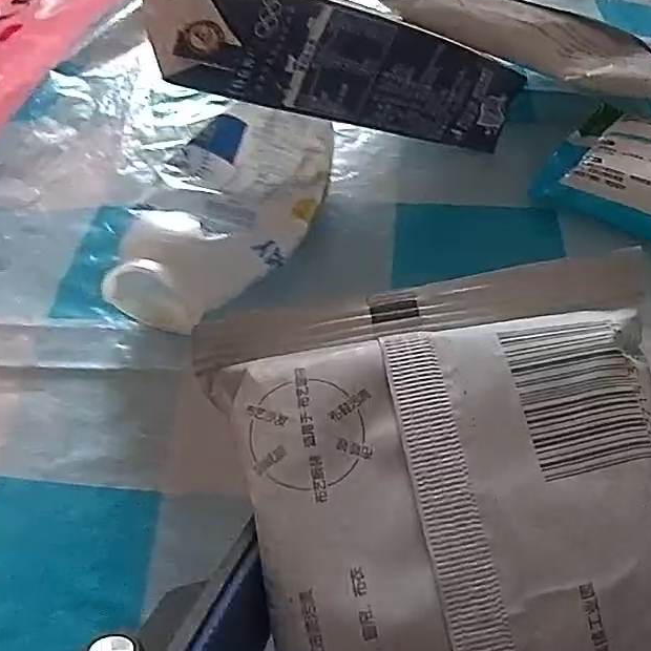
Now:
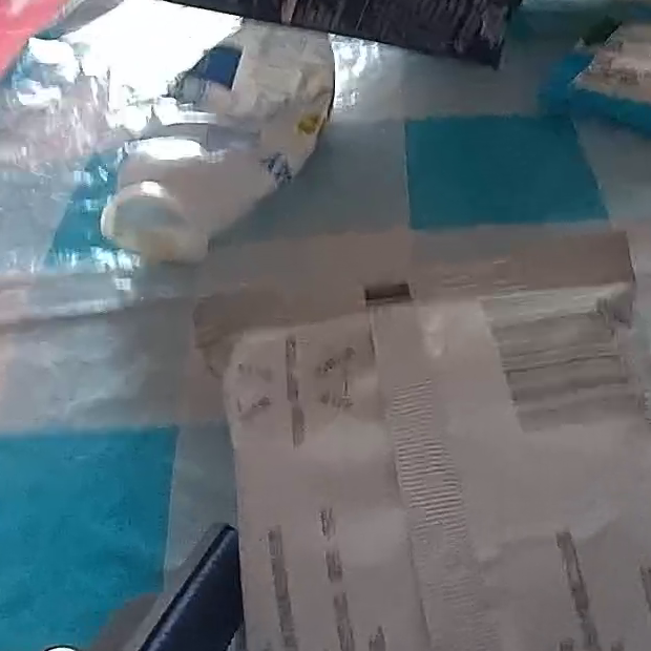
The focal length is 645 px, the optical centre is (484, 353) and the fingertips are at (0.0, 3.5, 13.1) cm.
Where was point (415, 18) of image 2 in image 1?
[414, 107]
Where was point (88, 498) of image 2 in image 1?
[74, 550]
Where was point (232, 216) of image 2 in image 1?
[224, 297]
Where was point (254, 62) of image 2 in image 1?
[257, 140]
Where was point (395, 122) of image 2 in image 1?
[388, 206]
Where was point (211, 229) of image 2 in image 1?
[204, 307]
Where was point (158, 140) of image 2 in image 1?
[160, 211]
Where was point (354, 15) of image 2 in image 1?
[354, 103]
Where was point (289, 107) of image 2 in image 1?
[285, 189]
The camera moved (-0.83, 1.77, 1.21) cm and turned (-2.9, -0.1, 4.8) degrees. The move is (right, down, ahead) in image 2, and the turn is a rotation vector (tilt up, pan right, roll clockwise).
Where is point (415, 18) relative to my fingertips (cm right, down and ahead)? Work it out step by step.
Same point in image 1: (414, 107)
Lens distortion: too large to triangulate
Depth by eye ≈ 18.9 cm
Right of the camera ≈ -2.2 cm
Down from the camera ≈ -10.9 cm
From the fingertips = (right, down, depth) - fingertips = (-2.2, -10.9, 18.9) - (0.0, 3.5, 13.1) = (-2.2, -14.4, 5.8) cm
Between the fingers? no
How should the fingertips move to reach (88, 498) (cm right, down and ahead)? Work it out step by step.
Same point in image 1: (74, 550)
Lens distortion: too large to triangulate
Depth by eye ≈ 12.1 cm
Right of the camera ≈ -8.8 cm
Down from the camera ≈ 3.2 cm
From the fingertips = (right, down, depth) - fingertips = (-8.8, 3.2, 12.1) - (0.0, 3.5, 13.1) = (-8.8, -0.3, -1.0) cm
Between the fingers? no
